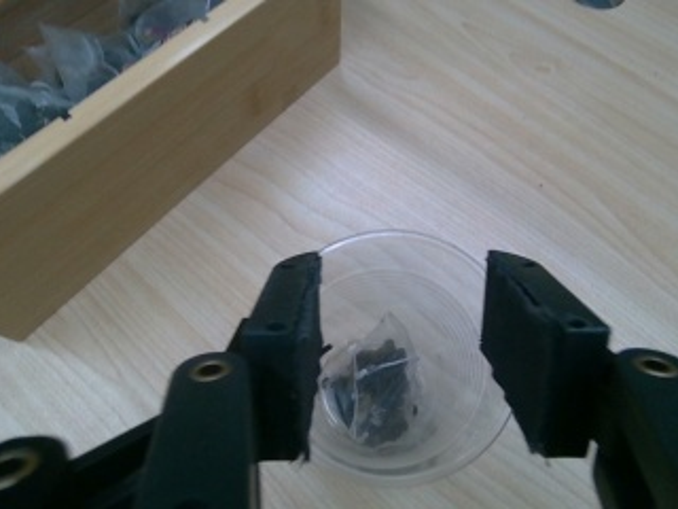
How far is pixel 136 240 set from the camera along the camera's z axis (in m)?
0.236

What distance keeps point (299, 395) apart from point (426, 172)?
0.665 feet

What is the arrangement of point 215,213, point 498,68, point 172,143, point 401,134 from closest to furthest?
point 172,143 → point 215,213 → point 401,134 → point 498,68

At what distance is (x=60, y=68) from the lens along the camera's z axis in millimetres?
197

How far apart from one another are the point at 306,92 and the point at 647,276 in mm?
218

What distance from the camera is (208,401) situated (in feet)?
0.207

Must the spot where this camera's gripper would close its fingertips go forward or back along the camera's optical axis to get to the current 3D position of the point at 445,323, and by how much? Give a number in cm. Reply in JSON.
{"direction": "forward", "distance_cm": 10.6}

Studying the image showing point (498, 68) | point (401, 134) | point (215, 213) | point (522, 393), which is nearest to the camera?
point (522, 393)

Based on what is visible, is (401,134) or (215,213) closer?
(215,213)

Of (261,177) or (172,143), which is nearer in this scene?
(172,143)

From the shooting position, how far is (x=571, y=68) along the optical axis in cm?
29.1

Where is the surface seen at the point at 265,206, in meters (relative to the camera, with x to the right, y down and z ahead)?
(-0.038, -0.025, 0.246)

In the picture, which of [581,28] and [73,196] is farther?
[581,28]

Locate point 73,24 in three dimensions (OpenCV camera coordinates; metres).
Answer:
(-0.126, -0.109, 0.223)

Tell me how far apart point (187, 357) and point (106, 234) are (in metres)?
0.068

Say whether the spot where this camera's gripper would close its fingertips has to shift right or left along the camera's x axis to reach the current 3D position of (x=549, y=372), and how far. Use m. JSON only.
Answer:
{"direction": "right", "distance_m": 0.019}

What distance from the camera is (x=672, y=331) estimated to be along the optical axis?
0.223 metres

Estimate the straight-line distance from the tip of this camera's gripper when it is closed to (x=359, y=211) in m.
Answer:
0.138

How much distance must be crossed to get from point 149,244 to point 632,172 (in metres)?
0.272

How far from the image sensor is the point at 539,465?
197 mm

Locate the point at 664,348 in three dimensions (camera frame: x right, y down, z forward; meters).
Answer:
(0.162, 0.047, 0.219)

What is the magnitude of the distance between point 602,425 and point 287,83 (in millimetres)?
235

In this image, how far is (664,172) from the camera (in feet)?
0.855

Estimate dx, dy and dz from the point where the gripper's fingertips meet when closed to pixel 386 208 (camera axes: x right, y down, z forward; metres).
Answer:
(0.011, -0.033, 0.136)

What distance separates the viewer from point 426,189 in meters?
0.252

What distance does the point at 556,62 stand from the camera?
0.962ft

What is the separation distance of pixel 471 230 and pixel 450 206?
0.057 ft
